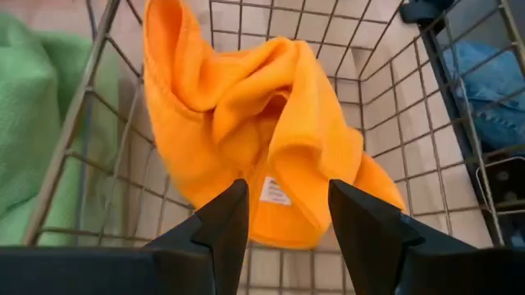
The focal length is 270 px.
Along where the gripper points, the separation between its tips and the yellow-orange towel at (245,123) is 10.2 cm.
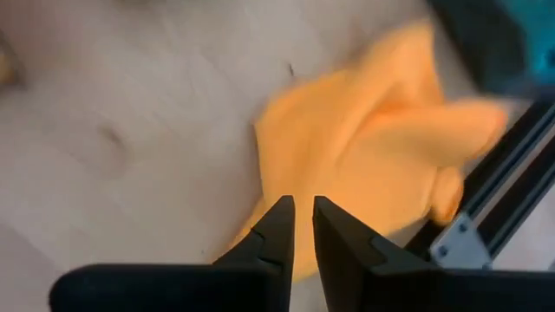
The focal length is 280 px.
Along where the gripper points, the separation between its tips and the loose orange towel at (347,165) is 8.6 cm.
